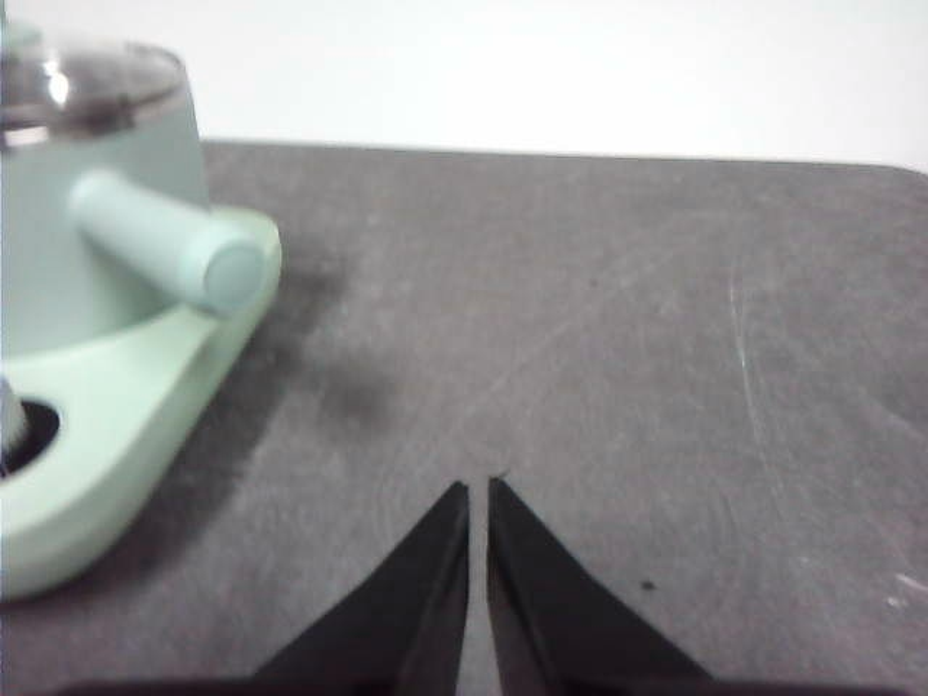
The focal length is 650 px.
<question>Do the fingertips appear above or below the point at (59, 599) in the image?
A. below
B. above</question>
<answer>B</answer>
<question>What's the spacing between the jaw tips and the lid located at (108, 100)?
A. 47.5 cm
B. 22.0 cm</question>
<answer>B</answer>
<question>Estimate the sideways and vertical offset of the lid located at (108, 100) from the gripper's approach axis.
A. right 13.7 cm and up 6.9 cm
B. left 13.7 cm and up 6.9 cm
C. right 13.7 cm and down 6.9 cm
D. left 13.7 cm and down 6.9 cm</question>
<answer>B</answer>
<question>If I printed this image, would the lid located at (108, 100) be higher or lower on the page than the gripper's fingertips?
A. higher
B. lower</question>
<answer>A</answer>
